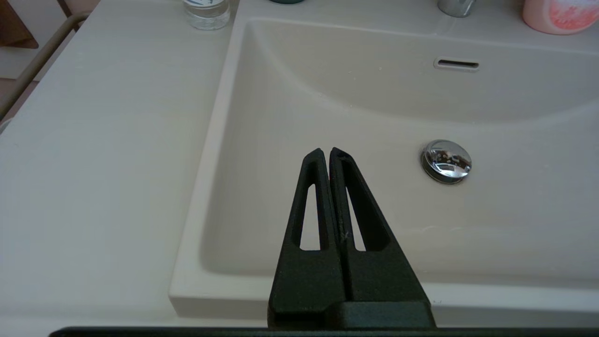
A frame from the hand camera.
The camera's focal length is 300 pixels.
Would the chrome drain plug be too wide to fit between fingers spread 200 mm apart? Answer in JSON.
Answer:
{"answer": false}
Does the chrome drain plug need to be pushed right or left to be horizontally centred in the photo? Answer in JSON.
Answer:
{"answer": "left"}
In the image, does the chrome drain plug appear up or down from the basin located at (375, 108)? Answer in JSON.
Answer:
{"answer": "down"}
